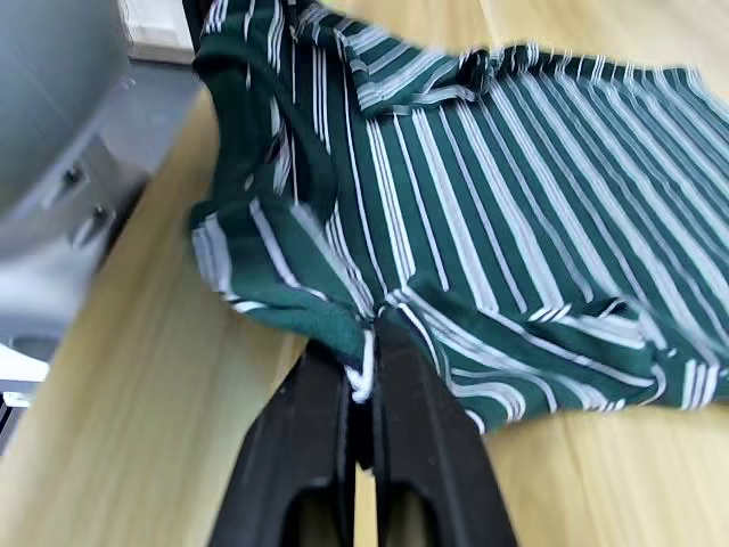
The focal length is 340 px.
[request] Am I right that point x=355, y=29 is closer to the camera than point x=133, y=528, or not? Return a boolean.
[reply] false
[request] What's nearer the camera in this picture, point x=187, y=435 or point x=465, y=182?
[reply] Point x=187, y=435, by the look of it.
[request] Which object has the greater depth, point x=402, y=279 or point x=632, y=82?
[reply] Point x=632, y=82 is the more distant one.
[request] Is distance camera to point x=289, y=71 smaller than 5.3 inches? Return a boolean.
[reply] false
